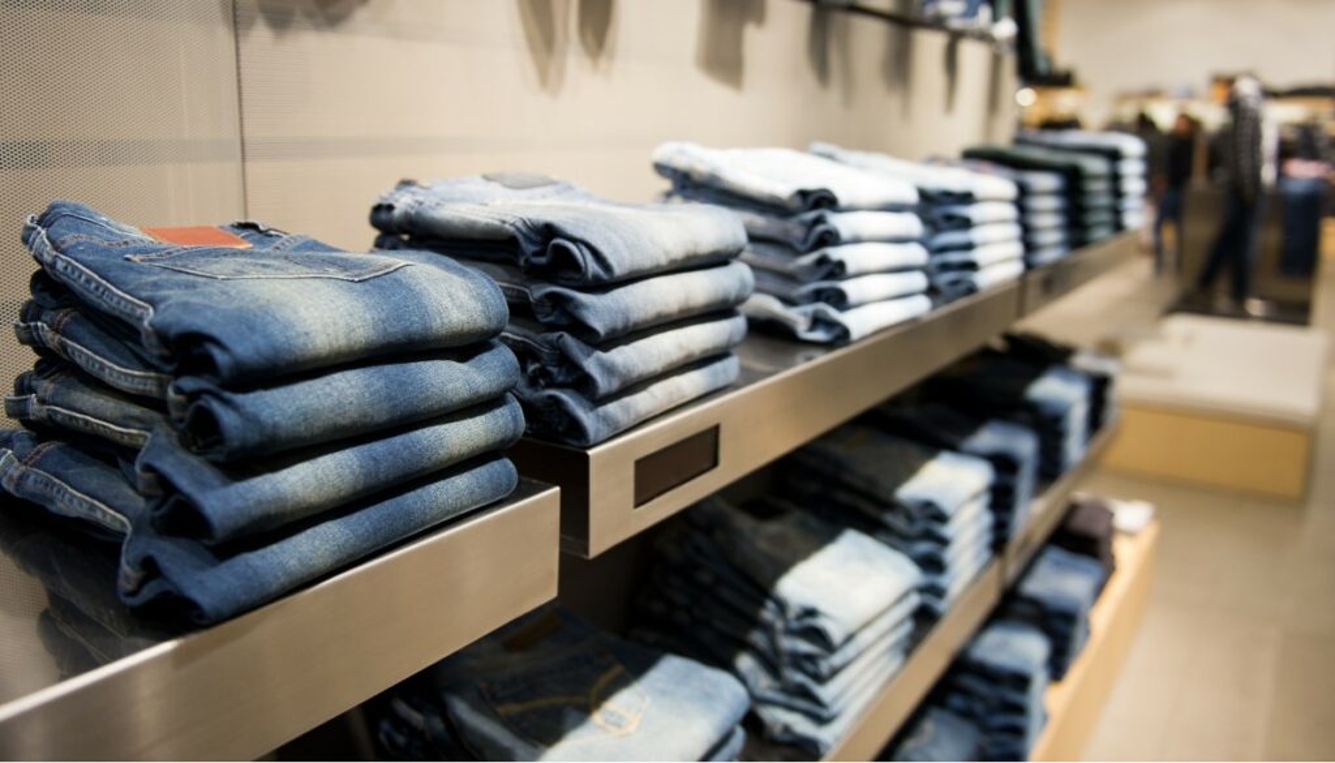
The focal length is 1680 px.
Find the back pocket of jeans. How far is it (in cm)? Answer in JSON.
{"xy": [270, 264], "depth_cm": 109.0}
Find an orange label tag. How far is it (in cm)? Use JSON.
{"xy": [198, 236], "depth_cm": 119.5}
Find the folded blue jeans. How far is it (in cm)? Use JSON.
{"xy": [270, 404], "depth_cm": 98.8}
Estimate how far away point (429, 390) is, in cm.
108.5
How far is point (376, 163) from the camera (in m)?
1.532
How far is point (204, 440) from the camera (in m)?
0.993
